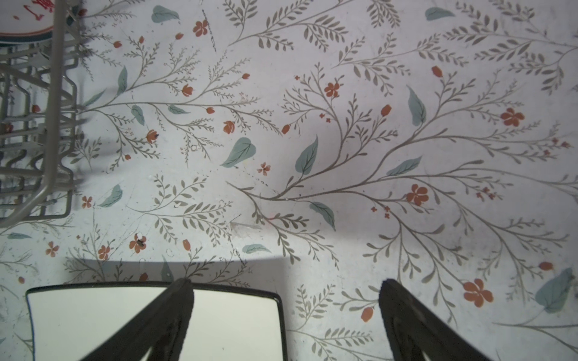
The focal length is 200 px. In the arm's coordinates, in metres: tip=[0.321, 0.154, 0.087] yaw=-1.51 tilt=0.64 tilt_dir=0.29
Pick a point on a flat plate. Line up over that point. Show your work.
Flat plate: pixel (109, 319)
Where the gripper would land: (299, 255)
Error right in the picture ≈ -0.154 m
Error up in the picture ≈ -0.048 m
Picture right, in the arm's axes = (cos(yaw), sin(yaw)) = (cos(-1.51), sin(-1.51)) = (0.061, -0.998)
Picture up, in the arm's axes = (-sin(yaw), cos(yaw)) = (0.998, 0.061)
Move = error right × picture right + error up × picture up = -0.154 × (0.061, -0.998) + (-0.048) × (0.998, 0.061) = (-0.057, 0.151) m
Goal = tip + move = (0.321, 0.154) + (-0.057, 0.151) = (0.264, 0.305) m
Length of the move = √((-0.057)² + 0.151²) = 0.161 m
Lined up before the move (within 0.02 m)? 0.161 ≥ 0.02, so no
